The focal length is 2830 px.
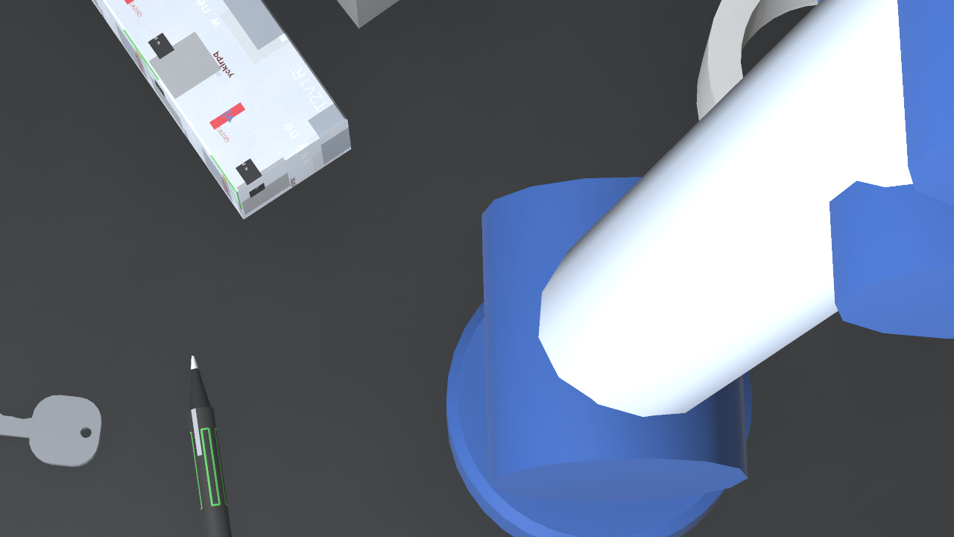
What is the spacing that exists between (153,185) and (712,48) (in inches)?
8.42

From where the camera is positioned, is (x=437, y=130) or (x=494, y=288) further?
(x=437, y=130)

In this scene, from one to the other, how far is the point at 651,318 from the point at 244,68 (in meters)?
0.283

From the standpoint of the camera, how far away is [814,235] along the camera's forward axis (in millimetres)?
678

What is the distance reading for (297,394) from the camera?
1034 mm

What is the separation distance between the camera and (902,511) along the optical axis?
1.025 meters

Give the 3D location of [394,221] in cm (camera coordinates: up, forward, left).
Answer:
(1.7, 105.0, 3.1)

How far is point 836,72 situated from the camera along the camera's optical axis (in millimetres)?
625

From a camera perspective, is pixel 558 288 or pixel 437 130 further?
pixel 437 130

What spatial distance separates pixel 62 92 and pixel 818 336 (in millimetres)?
297

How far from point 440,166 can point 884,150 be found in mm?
445

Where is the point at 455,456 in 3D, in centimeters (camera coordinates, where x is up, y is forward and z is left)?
(-6.7, 100.8, 0.8)

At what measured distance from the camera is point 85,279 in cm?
104.4

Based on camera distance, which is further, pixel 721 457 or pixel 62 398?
pixel 62 398

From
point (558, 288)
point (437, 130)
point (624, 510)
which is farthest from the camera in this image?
point (437, 130)

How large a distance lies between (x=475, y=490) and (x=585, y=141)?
0.144 metres

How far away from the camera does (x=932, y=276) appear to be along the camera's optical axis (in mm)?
630

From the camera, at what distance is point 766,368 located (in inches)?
40.86

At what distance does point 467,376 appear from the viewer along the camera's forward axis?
1.000 m

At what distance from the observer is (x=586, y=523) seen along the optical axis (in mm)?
988

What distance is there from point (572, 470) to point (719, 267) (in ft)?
0.551

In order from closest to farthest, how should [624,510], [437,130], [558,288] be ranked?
[558,288], [624,510], [437,130]

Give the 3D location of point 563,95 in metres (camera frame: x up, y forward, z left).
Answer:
(0.065, 1.063, -0.033)
